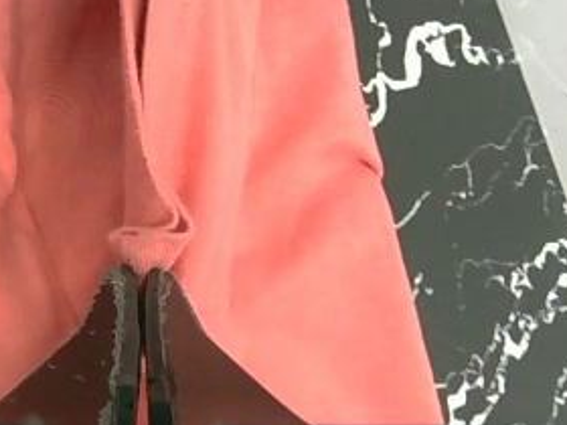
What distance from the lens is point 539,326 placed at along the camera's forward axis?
1.337 feet

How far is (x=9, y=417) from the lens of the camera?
79mm

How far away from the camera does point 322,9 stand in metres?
0.29

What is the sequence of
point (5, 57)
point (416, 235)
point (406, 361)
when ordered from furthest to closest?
1. point (416, 235)
2. point (406, 361)
3. point (5, 57)

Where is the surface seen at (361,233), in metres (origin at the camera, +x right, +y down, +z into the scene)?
(0.025, 0.007, 0.276)

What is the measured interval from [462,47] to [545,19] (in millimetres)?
61

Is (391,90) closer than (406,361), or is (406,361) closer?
(406,361)

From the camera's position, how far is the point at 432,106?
0.38 metres

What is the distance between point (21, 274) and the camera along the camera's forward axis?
185 mm

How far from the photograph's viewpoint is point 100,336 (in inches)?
4.19

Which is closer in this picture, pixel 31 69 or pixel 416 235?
pixel 31 69

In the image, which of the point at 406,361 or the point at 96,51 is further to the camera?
the point at 406,361

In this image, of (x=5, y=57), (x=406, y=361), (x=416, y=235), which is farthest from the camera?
(x=416, y=235)

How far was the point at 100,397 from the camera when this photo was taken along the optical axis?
0.281 ft

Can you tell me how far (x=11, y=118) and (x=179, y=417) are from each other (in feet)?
0.44

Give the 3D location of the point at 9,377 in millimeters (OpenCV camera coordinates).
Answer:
(-65, 40, 183)

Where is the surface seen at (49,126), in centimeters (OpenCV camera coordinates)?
(-6.0, -2.2, 19.6)

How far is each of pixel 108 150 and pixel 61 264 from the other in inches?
1.22

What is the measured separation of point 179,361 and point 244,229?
0.486 ft

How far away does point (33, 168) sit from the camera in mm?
194

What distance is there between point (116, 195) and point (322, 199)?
0.319 ft

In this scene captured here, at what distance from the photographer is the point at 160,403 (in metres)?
0.09

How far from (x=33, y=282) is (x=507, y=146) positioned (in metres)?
0.29
